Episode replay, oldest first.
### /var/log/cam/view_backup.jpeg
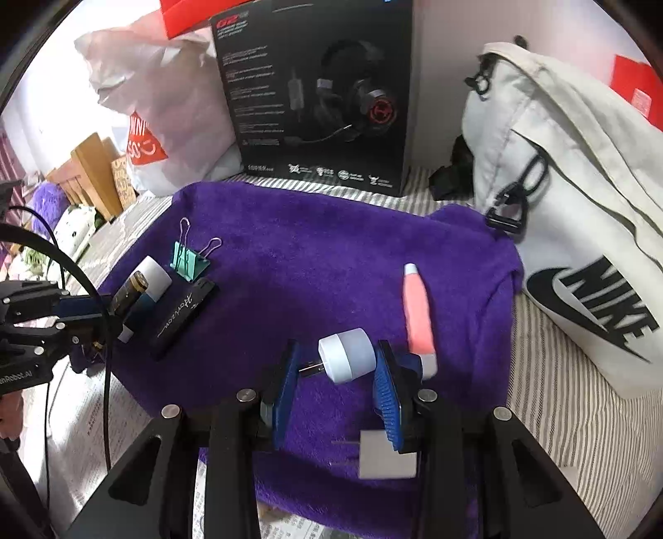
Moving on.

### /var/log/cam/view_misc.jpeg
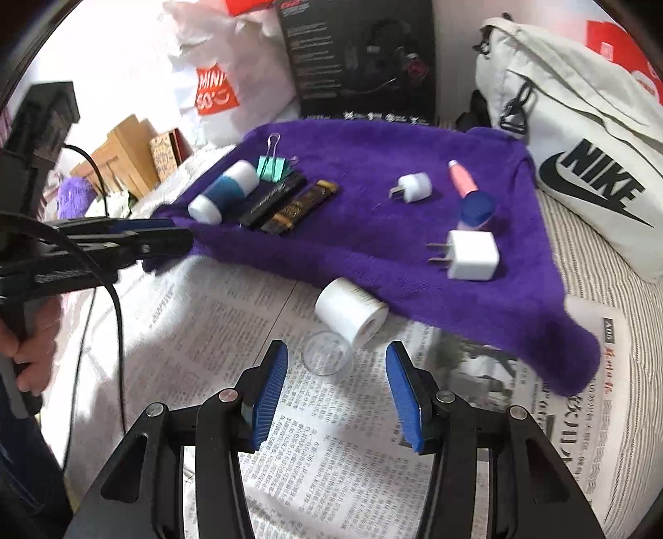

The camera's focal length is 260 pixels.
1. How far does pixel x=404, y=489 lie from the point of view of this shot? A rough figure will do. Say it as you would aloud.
Ten centimetres
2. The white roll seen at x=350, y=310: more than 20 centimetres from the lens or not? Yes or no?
No
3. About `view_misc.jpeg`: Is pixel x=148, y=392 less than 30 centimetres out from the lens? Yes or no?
Yes
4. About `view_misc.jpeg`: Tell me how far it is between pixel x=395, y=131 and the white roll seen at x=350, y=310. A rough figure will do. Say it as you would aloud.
Twenty-three centimetres
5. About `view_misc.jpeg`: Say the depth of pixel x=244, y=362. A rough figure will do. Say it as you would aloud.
Fifteen centimetres
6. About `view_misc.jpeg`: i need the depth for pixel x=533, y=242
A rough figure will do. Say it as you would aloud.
Fourteen centimetres
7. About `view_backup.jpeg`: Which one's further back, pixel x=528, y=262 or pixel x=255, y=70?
Pixel x=255, y=70
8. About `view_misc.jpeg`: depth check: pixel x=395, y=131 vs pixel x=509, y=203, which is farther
Pixel x=395, y=131
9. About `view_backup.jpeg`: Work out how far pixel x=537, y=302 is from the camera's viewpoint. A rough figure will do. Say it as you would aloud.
Sixteen centimetres
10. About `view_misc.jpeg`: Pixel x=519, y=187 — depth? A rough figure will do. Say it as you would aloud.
Eighteen centimetres
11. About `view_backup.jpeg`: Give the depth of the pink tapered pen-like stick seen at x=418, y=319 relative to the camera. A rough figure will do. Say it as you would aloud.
Sixteen centimetres
